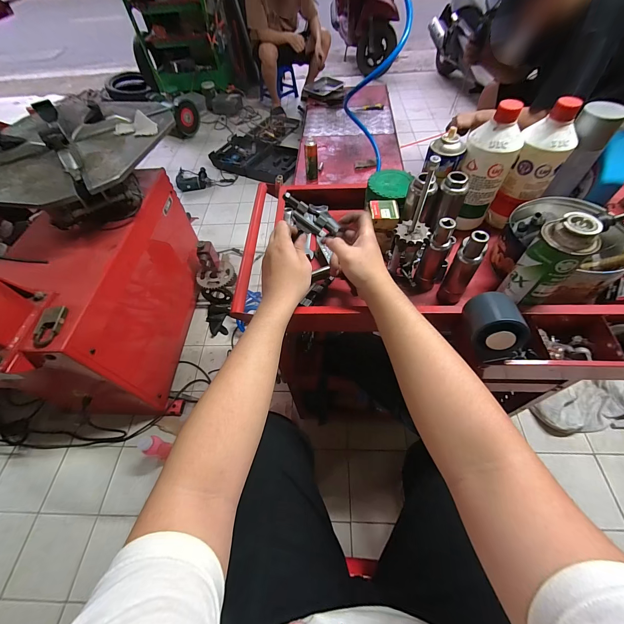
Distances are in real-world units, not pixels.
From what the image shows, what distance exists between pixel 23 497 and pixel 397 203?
150.8cm

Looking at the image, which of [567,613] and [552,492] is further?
[552,492]

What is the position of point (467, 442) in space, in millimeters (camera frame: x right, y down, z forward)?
(158, 133, 296)

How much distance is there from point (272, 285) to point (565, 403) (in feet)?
3.786

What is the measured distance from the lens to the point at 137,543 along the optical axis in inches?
9.68

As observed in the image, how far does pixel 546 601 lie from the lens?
19.3cm

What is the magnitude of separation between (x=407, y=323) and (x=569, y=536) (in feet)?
0.763

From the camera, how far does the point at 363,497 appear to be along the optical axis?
0.963 metres

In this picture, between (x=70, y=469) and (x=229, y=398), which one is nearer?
(x=229, y=398)

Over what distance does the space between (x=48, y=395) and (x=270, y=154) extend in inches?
79.59

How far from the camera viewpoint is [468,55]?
4.033 feet

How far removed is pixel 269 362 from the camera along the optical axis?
0.386 m

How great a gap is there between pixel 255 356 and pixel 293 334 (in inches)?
16.39

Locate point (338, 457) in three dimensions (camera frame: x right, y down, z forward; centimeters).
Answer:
(9.2, 51.4, 102.4)

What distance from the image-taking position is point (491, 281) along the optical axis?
0.557 m

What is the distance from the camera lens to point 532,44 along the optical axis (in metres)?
1.318

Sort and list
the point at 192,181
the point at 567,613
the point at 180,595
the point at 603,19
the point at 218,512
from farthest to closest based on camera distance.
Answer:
the point at 192,181 → the point at 603,19 → the point at 218,512 → the point at 180,595 → the point at 567,613

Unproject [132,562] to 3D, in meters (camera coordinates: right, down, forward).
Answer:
(-0.144, 0.201, 0.233)

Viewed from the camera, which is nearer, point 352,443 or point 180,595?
point 180,595

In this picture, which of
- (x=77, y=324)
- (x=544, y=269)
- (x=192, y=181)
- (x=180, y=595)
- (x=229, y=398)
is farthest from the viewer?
(x=192, y=181)

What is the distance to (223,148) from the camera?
2.265 m

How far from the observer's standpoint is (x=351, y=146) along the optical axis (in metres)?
1.881

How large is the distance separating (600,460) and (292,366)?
1096mm
